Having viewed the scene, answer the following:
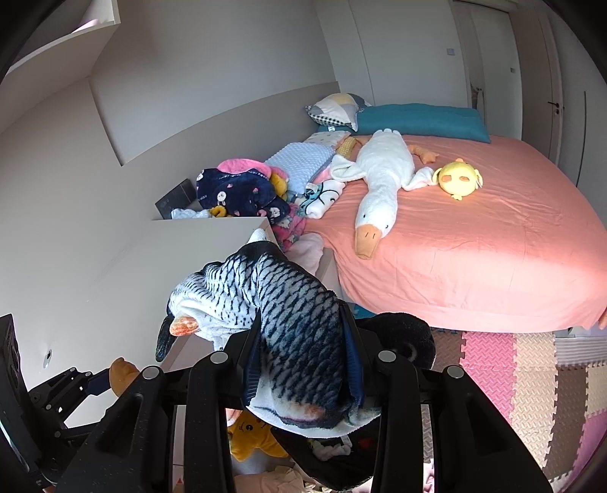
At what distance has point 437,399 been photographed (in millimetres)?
60

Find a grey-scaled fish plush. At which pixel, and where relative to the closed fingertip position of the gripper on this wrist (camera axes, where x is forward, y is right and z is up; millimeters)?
[288,304], offset (-25, -8, 14)

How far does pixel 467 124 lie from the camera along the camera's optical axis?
3.958 ft

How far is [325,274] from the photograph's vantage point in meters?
0.78

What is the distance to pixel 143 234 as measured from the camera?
0.59 meters

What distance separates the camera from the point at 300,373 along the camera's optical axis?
0.284 ft

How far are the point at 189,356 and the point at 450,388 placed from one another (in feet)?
1.10

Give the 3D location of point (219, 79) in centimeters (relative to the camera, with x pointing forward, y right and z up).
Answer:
(80.4, -39.2, 81.6)

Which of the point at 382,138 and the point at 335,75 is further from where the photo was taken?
the point at 335,75

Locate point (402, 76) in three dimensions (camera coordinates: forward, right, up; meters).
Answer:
(1.868, 1.110, 2.004)

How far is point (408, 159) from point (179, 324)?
1067mm

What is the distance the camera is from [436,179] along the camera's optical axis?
881mm

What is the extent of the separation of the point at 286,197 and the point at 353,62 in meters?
2.34

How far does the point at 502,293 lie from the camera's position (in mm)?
598

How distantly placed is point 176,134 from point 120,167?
0.26 metres

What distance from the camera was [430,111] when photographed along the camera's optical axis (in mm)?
1330

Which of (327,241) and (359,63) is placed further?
(359,63)

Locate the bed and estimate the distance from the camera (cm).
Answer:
(492, 246), 58.3 cm

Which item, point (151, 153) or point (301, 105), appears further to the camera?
point (301, 105)
